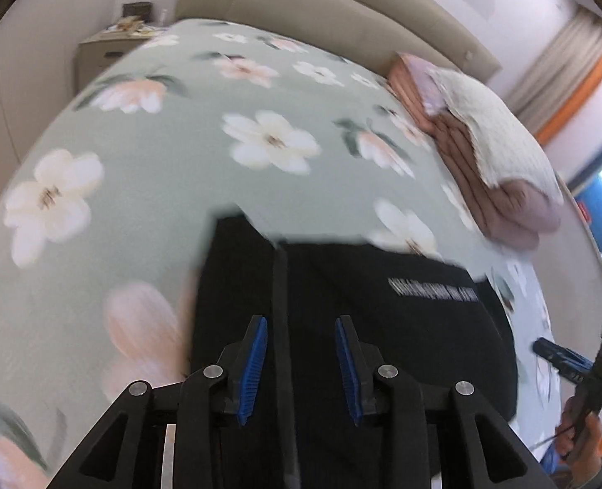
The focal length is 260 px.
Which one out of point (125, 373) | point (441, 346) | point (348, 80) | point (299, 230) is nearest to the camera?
point (125, 373)

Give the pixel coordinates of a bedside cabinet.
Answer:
(101,50)

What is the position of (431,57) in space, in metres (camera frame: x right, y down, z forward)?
(0.768, -1.126, 1.077)

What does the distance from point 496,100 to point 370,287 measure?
113.8 centimetres

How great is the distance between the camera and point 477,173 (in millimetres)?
714

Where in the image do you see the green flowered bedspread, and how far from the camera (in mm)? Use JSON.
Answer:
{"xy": [163, 187], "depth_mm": 318}

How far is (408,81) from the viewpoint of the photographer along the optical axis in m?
1.010

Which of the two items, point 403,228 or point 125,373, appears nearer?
point 125,373

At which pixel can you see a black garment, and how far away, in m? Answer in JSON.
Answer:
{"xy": [392, 328], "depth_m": 0.239}

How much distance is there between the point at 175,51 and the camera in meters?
0.556

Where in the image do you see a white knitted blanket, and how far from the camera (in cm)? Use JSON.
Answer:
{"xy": [496, 137], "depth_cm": 64.8}

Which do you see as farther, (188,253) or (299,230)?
(299,230)

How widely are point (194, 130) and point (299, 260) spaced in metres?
0.317

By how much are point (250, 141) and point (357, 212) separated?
0.234 metres

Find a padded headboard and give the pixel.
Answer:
(350,16)

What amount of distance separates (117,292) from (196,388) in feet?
0.768

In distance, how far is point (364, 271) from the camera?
0.276 m

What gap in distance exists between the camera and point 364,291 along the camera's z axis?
25.9 centimetres

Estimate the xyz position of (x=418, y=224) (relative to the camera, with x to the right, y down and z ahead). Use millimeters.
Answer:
(258, -46, 525)

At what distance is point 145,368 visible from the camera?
0.201 m

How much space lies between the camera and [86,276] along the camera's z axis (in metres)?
0.215

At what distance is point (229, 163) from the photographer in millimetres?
390
